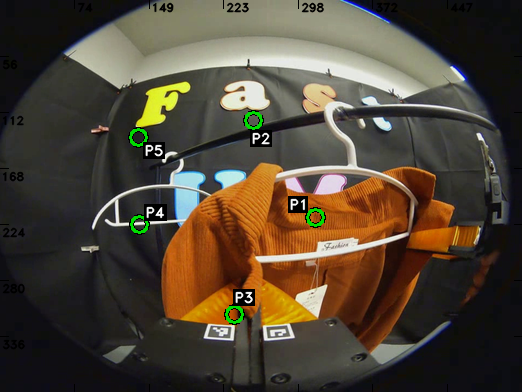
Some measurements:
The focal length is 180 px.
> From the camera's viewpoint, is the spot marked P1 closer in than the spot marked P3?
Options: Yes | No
No
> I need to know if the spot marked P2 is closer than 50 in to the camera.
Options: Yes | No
Yes
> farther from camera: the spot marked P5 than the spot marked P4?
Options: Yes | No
Yes
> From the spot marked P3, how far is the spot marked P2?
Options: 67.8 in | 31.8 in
31.8 in
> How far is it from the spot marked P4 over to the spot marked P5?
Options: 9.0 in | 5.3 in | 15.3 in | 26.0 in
26.0 in
